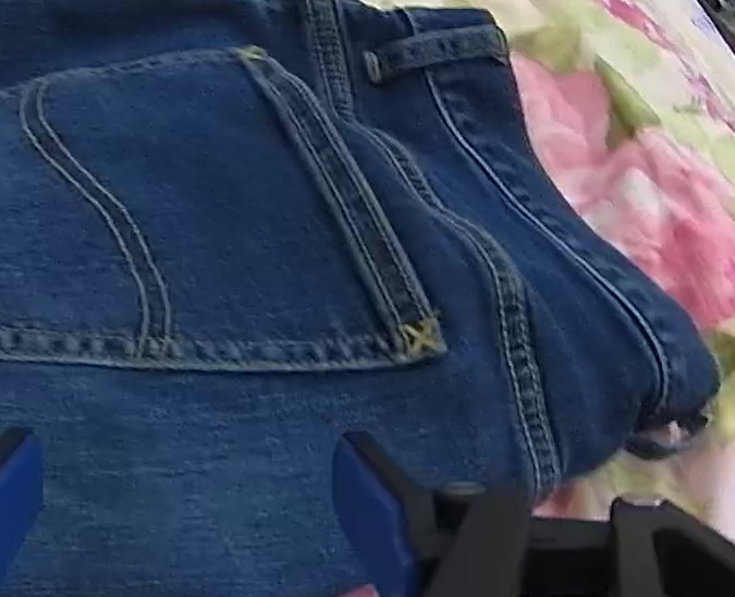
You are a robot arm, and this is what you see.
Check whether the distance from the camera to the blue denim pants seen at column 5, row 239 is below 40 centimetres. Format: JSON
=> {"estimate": true}
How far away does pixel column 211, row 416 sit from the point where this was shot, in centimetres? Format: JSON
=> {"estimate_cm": 21.0}
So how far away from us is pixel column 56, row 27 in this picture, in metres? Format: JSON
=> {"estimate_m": 0.279}
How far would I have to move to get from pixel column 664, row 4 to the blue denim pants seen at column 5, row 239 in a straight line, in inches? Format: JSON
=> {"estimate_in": 24.4}
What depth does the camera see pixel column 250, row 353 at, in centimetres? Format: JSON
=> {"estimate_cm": 22.3}
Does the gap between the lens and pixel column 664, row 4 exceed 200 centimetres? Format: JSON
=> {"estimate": false}
